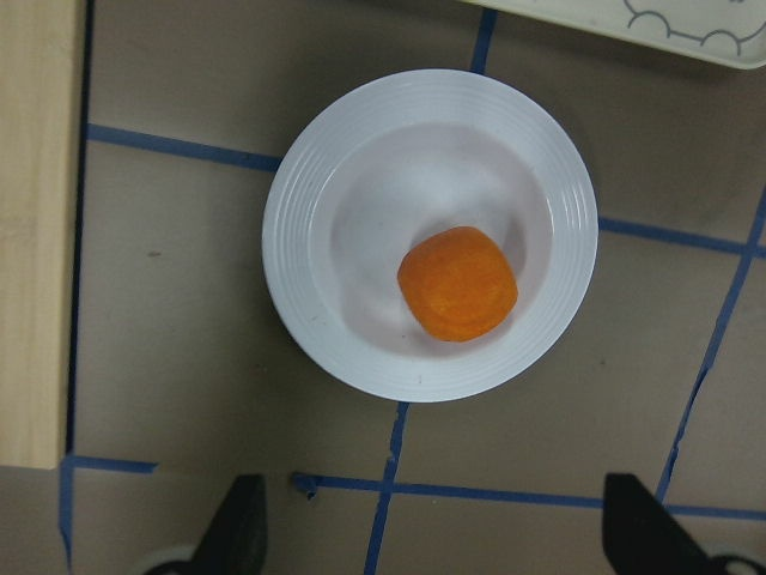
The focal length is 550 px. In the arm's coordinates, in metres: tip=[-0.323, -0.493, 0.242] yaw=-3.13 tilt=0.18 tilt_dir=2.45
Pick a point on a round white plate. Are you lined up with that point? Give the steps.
Round white plate: pixel (424, 152)
Where the gripper would land: (359, 297)
Offset right in the picture ≈ 0.044 m
Offset up in the picture ≈ 0.097 m
Picture right, in the arm's axes = (cos(yaw), sin(yaw)) = (cos(-3.13), sin(-3.13)) = (-1.000, -0.012)
Picture up, in the arm's axes = (-sin(yaw), cos(yaw)) = (0.012, -1.000)
Move = offset right · picture right + offset up · picture up = 0.044 · (-1.000, -0.012) + 0.097 · (0.012, -1.000) = (-0.043, -0.098) m
New position = tip + move = (-0.323, -0.493) + (-0.043, -0.098) = (-0.366, -0.591) m
Distance to move = √((-0.043)² + (-0.098)²) = 0.107 m
Lined up (within 0.02 m)? 0.107 ≥ 0.02, so no
